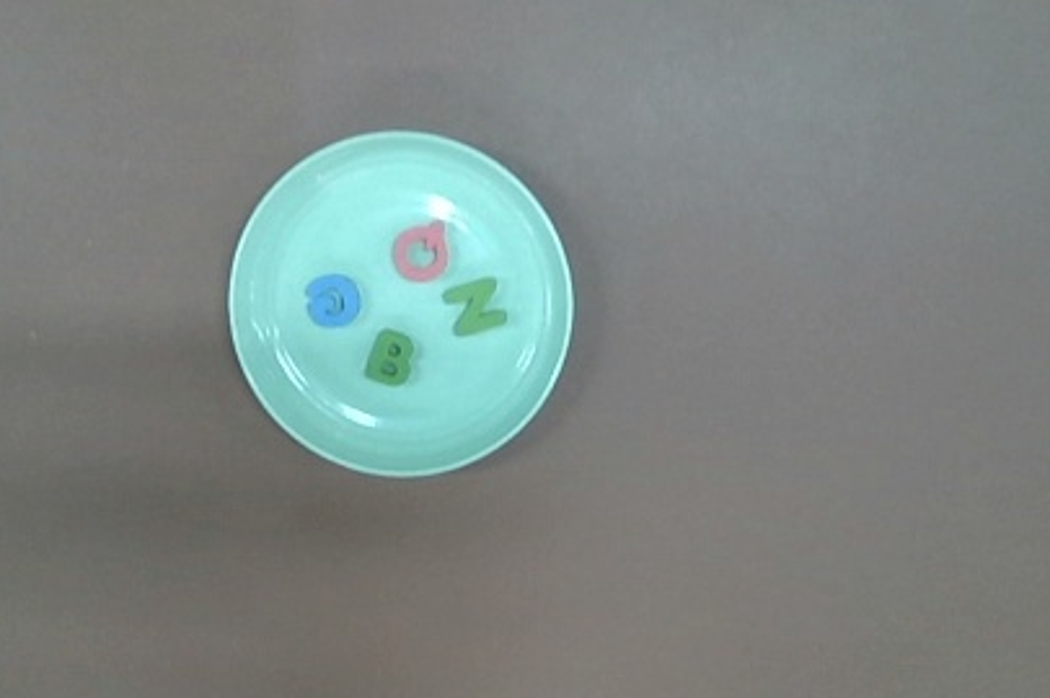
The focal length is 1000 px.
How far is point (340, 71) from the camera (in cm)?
57.5
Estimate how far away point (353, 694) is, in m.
0.655
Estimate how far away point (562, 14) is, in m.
0.564
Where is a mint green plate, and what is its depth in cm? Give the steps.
Location: (399, 272)
Edge pixels: (402, 133), (402, 476)
Size in pixels = 476 - 133 = 343 px
Physical size ≈ 19.9 cm
Distance = focal length × physical size / size in pixels = 1000 × 19.9 / 343 = 58.0 cm
